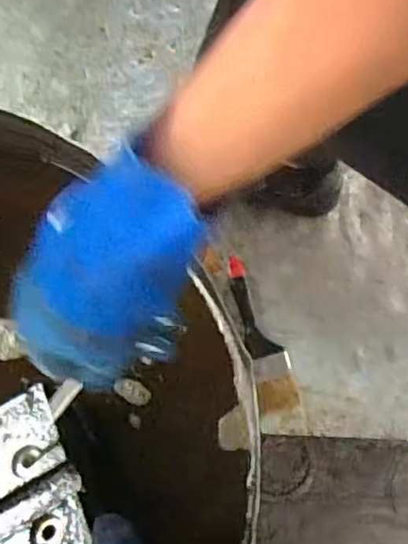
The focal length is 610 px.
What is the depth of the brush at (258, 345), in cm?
79.7
